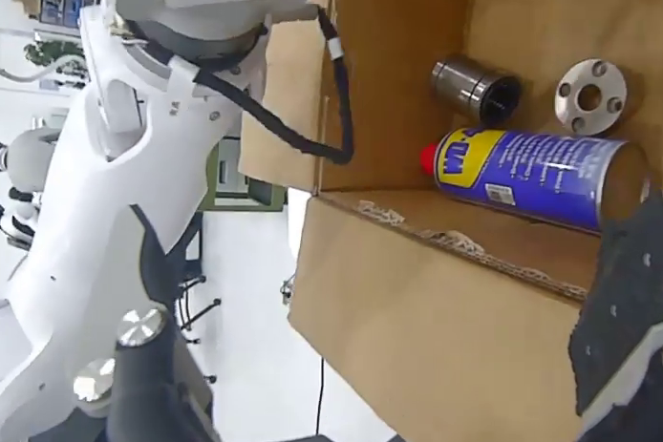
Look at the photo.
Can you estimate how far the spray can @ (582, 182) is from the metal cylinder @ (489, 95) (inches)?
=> Just about 5.6 in.
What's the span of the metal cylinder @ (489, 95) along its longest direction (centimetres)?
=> around 8.7 cm
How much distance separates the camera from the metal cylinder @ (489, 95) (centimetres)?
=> It's 40.9 cm away.
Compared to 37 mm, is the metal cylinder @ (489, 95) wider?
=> yep
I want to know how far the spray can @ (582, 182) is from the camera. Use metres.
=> Roughly 0.297 m.
